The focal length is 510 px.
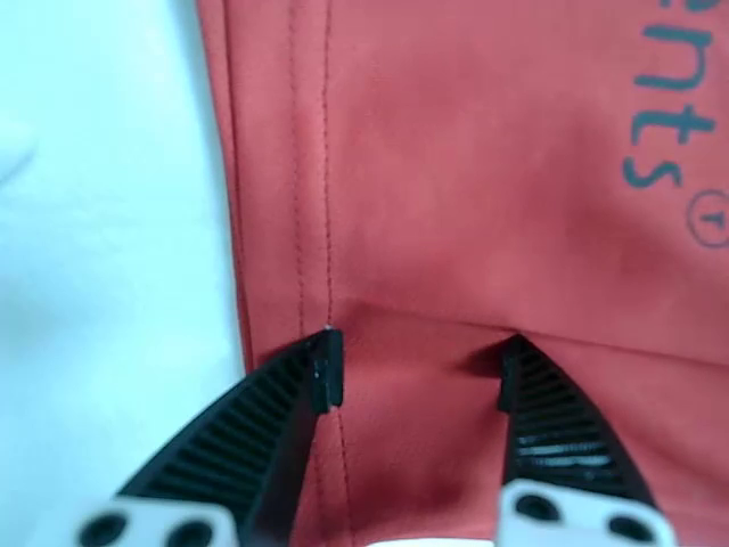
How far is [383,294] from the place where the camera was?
0.371ft

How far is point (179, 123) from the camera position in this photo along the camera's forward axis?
0.345 feet

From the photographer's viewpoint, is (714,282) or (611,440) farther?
(714,282)

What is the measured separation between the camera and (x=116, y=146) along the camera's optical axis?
0.107 m

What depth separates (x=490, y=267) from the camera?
0.112m

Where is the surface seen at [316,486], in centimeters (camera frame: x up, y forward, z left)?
(-5.5, 13.2, 1.2)

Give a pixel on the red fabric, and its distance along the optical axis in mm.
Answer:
[456,171], 105 mm

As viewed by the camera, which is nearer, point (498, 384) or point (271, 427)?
point (271, 427)

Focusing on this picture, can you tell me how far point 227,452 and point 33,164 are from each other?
0.074 meters

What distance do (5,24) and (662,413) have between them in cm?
16.5

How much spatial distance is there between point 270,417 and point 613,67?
0.092 meters

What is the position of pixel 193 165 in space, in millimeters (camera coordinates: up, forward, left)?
(22, 108, 36)

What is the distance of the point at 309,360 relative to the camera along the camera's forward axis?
0.110 metres

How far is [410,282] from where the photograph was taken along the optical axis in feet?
0.367

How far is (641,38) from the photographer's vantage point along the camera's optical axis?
0.096 meters

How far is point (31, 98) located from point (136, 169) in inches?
0.95

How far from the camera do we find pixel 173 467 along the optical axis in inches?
3.27

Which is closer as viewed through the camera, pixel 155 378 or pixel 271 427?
pixel 271 427
